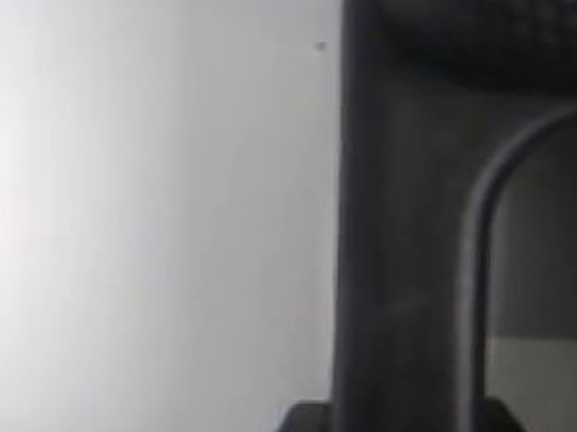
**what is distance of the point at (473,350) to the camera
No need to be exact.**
10 centimeters

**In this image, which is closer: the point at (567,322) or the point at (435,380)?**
The point at (435,380)

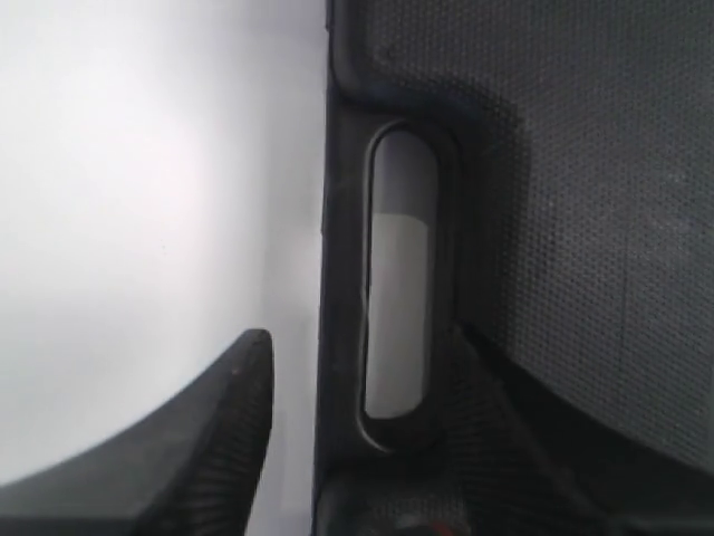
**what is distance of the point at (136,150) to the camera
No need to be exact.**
19 centimeters

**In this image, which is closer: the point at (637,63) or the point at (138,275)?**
The point at (637,63)

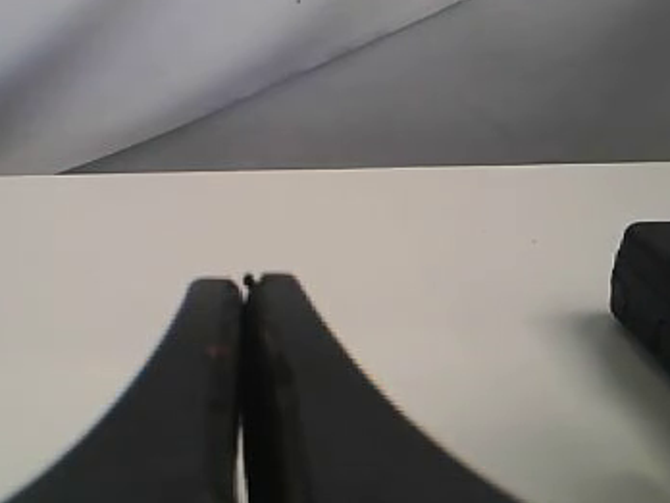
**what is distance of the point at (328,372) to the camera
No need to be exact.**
9 centimeters

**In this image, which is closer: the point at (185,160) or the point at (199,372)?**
The point at (199,372)

